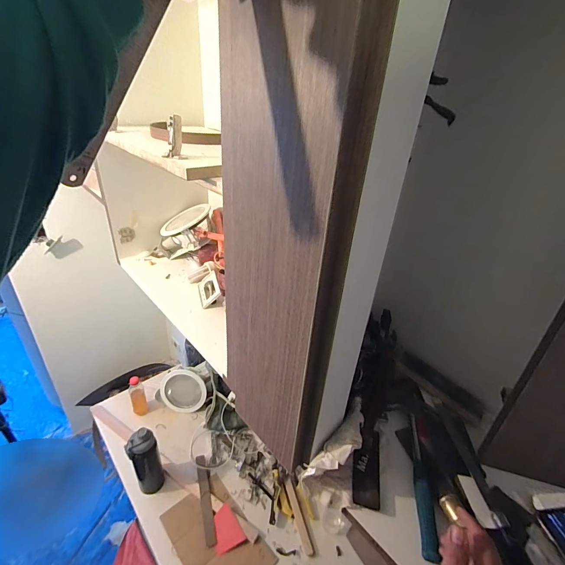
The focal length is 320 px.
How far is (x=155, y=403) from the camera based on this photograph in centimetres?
131.0

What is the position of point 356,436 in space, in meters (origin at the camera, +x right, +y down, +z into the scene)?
(0.117, 0.243, 0.495)

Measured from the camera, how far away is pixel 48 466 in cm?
187.7

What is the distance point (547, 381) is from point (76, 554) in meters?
2.236

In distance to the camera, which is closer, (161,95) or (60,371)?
(161,95)

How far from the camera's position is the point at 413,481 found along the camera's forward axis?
0.504 m

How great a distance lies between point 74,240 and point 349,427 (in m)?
1.650

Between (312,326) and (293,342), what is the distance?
0.163 ft

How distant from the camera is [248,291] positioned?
45.3 centimetres

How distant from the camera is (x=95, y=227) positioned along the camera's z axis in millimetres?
1629

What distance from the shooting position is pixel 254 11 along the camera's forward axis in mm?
294

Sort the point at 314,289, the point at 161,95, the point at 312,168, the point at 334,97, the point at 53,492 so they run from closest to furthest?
the point at 334,97, the point at 312,168, the point at 314,289, the point at 161,95, the point at 53,492

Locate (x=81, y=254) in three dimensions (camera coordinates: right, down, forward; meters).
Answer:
(-1.057, -0.147, 1.658)

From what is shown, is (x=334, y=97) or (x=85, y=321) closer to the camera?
(x=334, y=97)

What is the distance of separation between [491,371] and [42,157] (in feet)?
2.368

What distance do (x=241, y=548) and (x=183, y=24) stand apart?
1427 millimetres

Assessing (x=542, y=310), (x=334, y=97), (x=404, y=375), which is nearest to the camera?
(x=334, y=97)

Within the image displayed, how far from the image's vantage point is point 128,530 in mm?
1688

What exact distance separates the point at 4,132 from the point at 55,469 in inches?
94.65

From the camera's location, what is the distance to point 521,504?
0.500m

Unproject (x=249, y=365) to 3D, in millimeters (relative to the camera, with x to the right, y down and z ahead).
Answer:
(-54, 137, 523)

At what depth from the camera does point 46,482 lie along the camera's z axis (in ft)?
6.013

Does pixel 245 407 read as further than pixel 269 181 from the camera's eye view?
Yes
